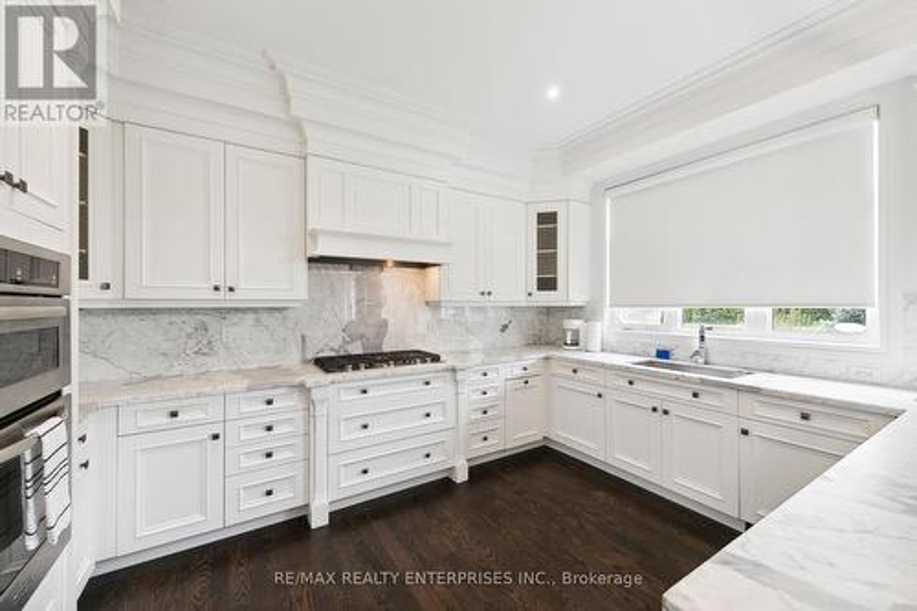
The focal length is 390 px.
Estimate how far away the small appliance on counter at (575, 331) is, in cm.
378.9
